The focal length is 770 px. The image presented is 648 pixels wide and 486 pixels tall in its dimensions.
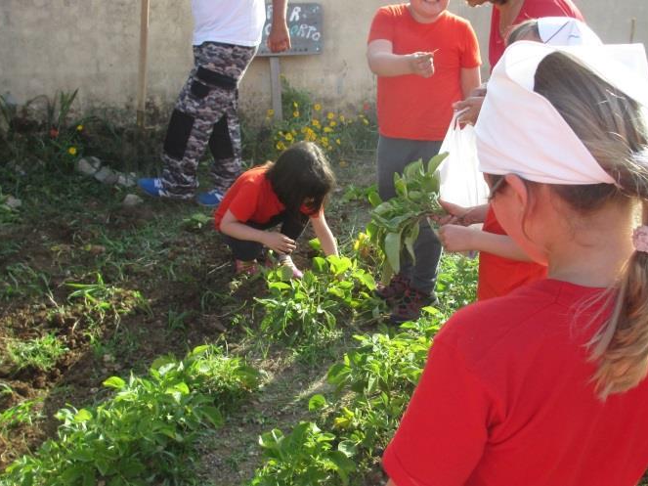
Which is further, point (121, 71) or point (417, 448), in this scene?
point (121, 71)

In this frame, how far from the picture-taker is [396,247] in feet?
8.47

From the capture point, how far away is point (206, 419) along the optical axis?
3.07m

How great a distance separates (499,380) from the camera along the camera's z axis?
1238 mm

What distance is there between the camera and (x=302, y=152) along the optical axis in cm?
392

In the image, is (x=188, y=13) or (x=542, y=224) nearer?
(x=542, y=224)

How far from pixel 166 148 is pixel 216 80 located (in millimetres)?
577

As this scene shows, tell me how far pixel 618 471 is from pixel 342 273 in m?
2.72

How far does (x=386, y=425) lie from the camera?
2.80 meters

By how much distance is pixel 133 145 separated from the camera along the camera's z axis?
5.73 m

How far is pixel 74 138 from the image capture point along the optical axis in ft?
18.9

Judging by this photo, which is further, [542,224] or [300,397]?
[300,397]

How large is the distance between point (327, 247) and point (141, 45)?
240 cm

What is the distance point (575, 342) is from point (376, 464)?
5.62 feet

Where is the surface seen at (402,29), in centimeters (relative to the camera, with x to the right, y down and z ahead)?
(39, -107, 388)

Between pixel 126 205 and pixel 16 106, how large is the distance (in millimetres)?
1386

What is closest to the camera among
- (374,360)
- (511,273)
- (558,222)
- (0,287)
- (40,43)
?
(558,222)

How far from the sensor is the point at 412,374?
291cm

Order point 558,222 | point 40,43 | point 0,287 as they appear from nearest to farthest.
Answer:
point 558,222 < point 0,287 < point 40,43

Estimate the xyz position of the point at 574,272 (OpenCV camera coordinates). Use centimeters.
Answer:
(43, 5, 132)

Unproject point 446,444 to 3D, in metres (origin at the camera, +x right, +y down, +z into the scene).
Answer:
(0.20, 0.34, 1.28)

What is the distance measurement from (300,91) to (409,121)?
2.79m

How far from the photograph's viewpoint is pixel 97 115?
5936 mm
